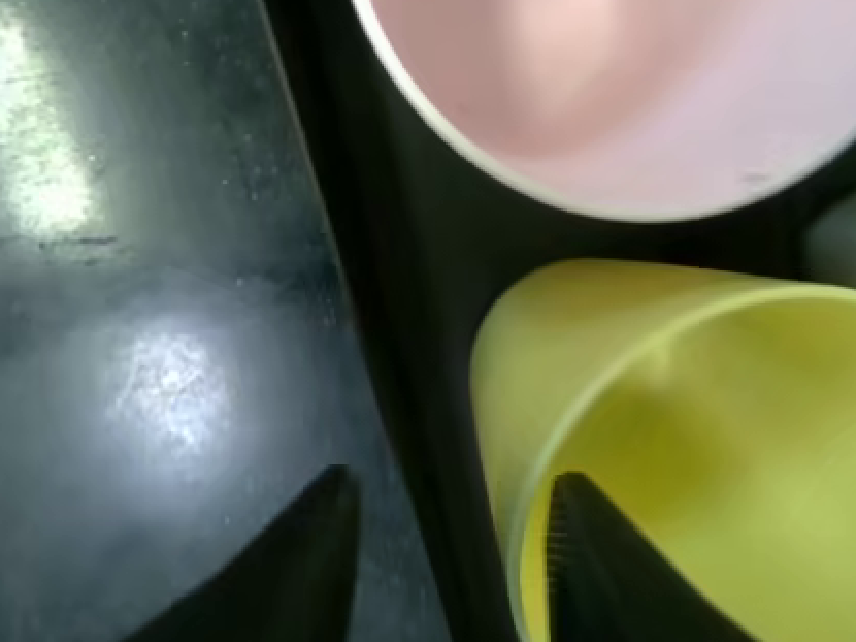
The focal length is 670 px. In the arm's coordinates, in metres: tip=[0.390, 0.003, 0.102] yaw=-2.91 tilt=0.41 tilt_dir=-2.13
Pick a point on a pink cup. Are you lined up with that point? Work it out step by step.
Pink cup: at (642, 60)
Where the gripper would land: (349, 389)
Gap right in the image ≈ 0.064 m
Gap up in the image ≈ 0.079 m
Image right, in the arm's axes = (cos(yaw), sin(yaw)) = (cos(-2.91), sin(-2.91)) = (-0.973, -0.230)
Image up, in the arm's axes = (-sin(yaw), cos(yaw)) = (0.230, -0.973)
Move = gap right * image right + gap up * image up = 0.064 * (-0.973, -0.230) + 0.079 * (0.230, -0.973) = (-0.044, -0.092) m
Goal = tip + move = (0.390, 0.003) + (-0.044, -0.092) = (0.346, -0.089) m
Distance to move = sqrt((-0.044)^2 + (-0.092)^2) = 0.102 m
Lined up (within 0.02 m)? 0.102 >= 0.02, so no
